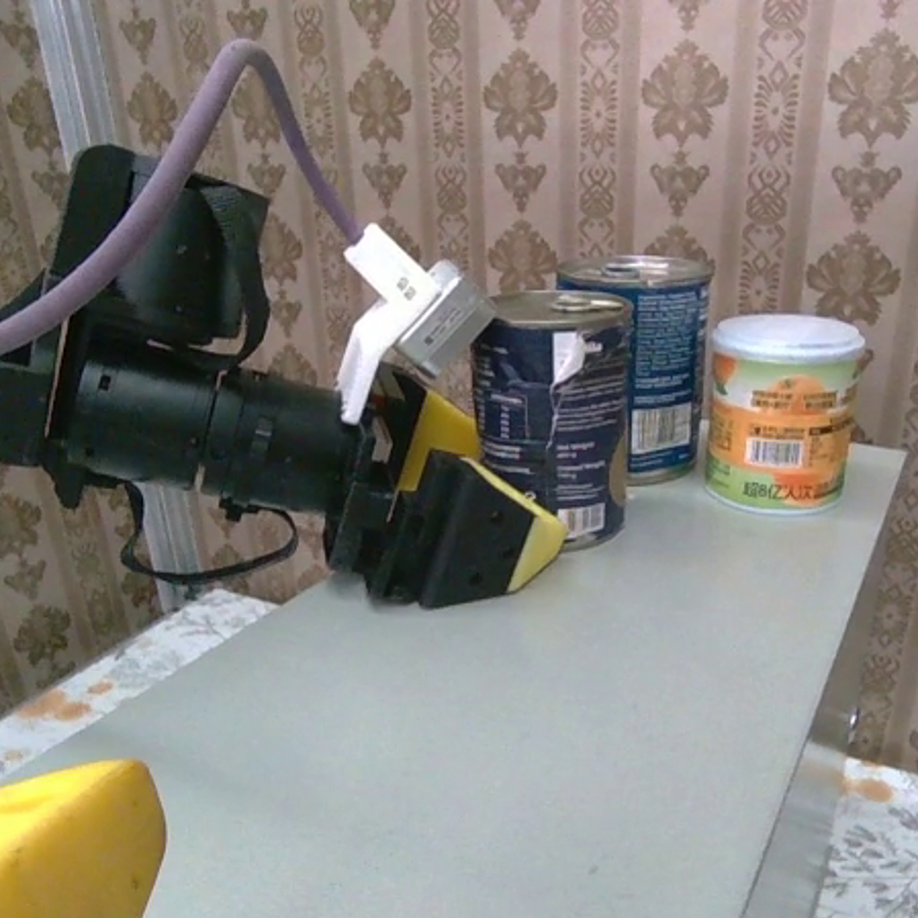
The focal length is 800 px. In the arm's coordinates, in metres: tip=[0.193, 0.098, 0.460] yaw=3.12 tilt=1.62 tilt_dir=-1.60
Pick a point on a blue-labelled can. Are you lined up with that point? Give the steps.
Blue-labelled can: at (553, 420)
Where the gripper would land if lowered straight down: below the image
Error right in the image ≈ 0.003 m
Error up in the image ≈ 0.266 m
Image right, in the arm's axes = (cos(yaw), sin(yaw)) = (cos(3.12), sin(3.12)) = (-1.000, 0.022)
Image up, in the arm's axes = (-sin(yaw), cos(yaw)) = (-0.022, -1.000)
Move = error right × image right + error up × image up = 0.003 × (-1.000, 0.022) + 0.266 × (-0.022, -1.000) = (-0.009, -0.266) m
New position = tip + move = (0.193, 0.098) + (-0.009, -0.266) = (0.184, -0.168) m
Distance to move = √((-0.009)² + (-0.266)²) = 0.266 m
Lined up (within 0.02 m)? 0.266 ≥ 0.02, so no
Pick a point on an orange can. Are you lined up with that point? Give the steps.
Orange can: at (782, 409)
Where the gripper would land if lowered straight down: below the image
Error right in the image ≈ 0.115 m
Error up in the image ≈ 0.300 m
Image right, in the arm's axes = (cos(yaw), sin(yaw)) = (cos(3.12), sin(3.12)) = (-1.000, 0.022)
Image up, in the arm's axes = (-sin(yaw), cos(yaw)) = (-0.022, -1.000)
Move = error right × image right + error up × image up = 0.115 × (-1.000, 0.022) + 0.300 × (-0.022, -1.000) = (-0.122, -0.297) m
New position = tip + move = (0.193, 0.098) + (-0.122, -0.297) = (0.071, -0.199) m
Distance to move = √((-0.122)² + (-0.297)²) = 0.321 m
Lined up (within 0.02 m)? 0.321 ≥ 0.02, so no
